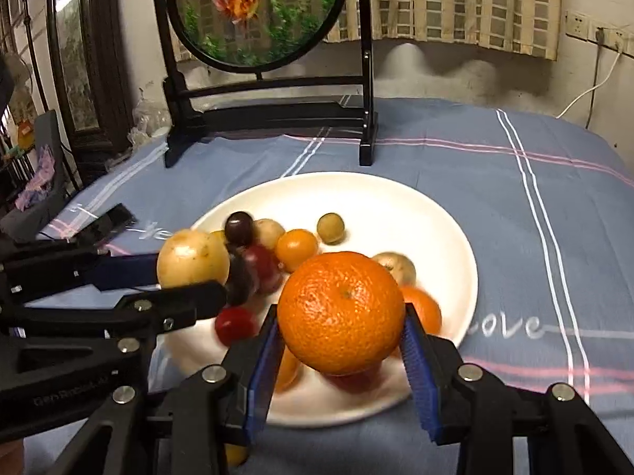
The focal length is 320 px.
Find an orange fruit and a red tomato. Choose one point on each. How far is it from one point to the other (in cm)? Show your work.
Orange fruit: pixel (341, 306), depth: about 9.6 cm
Red tomato: pixel (233, 324), depth: about 20.4 cm
Offset in the image plane: about 8.5 cm
Depth offset = 20.4 - 9.6 = 10.8 cm
Total distance = sqrt(offset in the image plane^2 + depth offset^2) = sqrt(8.5^2 + 10.8^2) = 13.7 cm
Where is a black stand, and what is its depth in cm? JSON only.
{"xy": [346, 120], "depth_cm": 46.8}
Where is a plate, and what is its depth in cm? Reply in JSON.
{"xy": [384, 214], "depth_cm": 30.8}
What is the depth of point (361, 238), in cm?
29.8
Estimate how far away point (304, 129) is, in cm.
53.1
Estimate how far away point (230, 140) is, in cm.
51.2
